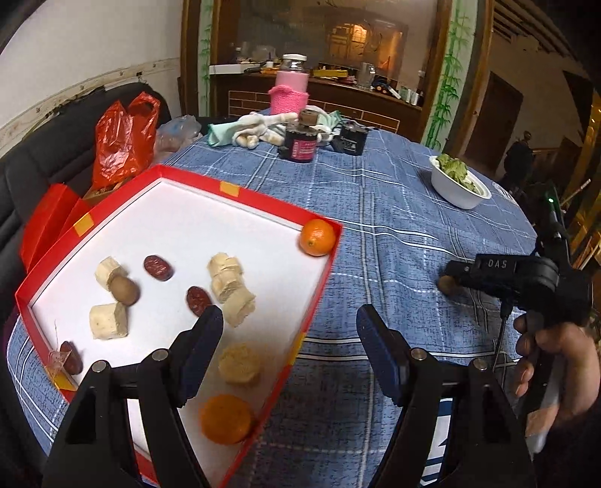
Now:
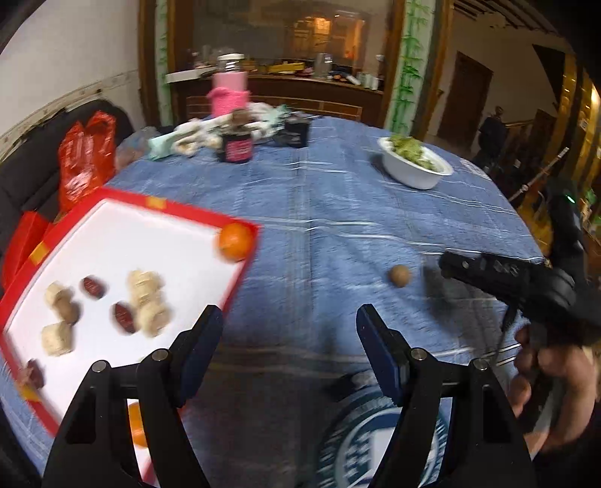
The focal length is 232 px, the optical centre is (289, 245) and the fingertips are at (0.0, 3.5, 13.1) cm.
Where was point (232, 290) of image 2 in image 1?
[318, 284]
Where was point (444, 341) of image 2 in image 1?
[485, 343]
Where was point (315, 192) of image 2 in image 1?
[380, 200]
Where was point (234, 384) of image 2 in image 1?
[319, 373]
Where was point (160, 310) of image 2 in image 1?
[251, 298]
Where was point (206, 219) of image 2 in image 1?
[285, 211]
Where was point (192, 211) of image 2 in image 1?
[269, 202]
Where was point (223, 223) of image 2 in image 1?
[305, 217]
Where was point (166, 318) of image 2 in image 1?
[253, 306]
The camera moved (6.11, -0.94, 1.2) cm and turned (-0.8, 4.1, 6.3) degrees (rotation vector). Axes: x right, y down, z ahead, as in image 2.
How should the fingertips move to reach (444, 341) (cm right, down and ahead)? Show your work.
Same point in image 1: (485, 343)
Lens distortion: too large to triangulate
Estimated depth ≈ 16.8 cm
Right of the camera ≈ 14.5 cm
Down from the camera ≈ 8.9 cm
Offset = (right, down, depth) − fingertips = (14.5, 8.9, 16.8) − (0.0, 3.5, 13.1) = (14.5, 5.4, 3.7) cm
Is that point where the fingertips would close? no
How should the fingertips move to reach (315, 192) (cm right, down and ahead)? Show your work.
Same point in image 1: (380, 200)
Lens distortion: too large to triangulate
Estimated depth ≈ 30.7 cm
Right of the camera ≈ 3.5 cm
Down from the camera ≈ -7.2 cm
Offset = (right, down, depth) − fingertips = (3.5, -7.2, 30.7) − (0.0, 3.5, 13.1) = (3.5, -10.7, 17.6) cm
Is that point where the fingertips would close? no
